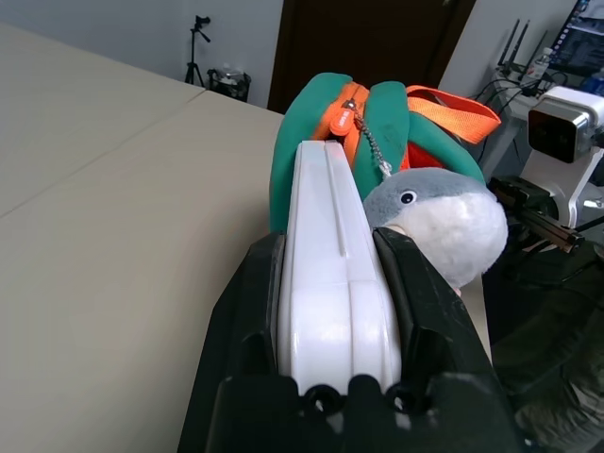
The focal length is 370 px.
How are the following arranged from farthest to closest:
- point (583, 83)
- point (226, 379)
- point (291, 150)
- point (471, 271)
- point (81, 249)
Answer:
point (583, 83)
point (81, 249)
point (291, 150)
point (471, 271)
point (226, 379)

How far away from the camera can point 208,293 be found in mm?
406

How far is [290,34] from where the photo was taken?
2.240m

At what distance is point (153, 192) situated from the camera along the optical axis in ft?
1.677

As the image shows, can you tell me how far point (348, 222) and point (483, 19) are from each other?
7.519 ft

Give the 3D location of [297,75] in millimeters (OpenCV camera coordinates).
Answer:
(-38, -989, 2386)

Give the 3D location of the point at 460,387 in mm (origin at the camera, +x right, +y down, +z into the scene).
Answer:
(26, 26, 62)

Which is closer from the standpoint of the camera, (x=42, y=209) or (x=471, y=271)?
(x=471, y=271)

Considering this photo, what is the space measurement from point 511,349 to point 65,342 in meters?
1.220

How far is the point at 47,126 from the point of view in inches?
22.36

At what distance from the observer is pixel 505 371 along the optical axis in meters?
1.158

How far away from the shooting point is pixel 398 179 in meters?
0.193

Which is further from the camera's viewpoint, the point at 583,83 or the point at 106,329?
the point at 583,83

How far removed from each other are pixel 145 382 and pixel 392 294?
0.296 metres

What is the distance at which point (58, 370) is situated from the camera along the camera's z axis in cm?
30.6

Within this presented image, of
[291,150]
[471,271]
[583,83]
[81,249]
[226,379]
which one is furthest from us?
[583,83]

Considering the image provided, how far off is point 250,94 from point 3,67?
1.957m

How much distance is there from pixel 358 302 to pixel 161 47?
2.615 m

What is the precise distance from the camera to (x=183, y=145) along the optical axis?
2.033 ft

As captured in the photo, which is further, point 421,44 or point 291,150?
point 421,44

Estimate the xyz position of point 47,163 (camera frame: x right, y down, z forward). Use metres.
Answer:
(-0.348, -0.090, 0.500)

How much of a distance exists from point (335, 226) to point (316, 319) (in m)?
0.041

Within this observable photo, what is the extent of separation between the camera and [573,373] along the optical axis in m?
0.914
